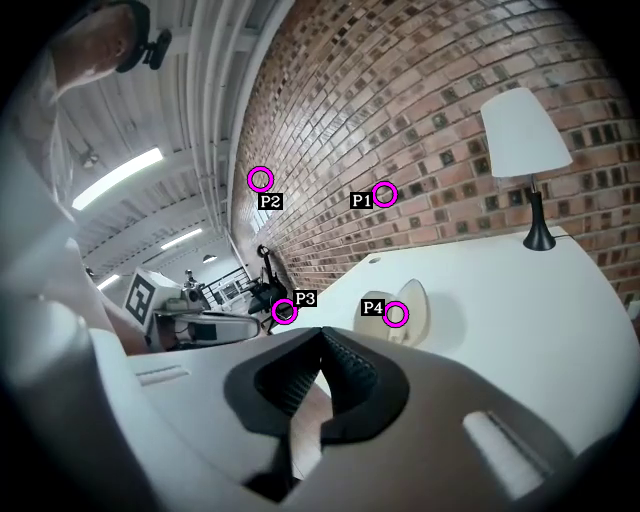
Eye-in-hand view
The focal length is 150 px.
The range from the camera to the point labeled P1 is 0.587 m.
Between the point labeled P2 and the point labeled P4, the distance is 1.628 m.
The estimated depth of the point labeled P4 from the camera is 0.289 m.
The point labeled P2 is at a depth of 1.399 m.
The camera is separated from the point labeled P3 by 2.052 m.
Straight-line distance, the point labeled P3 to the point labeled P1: 1.987 m.
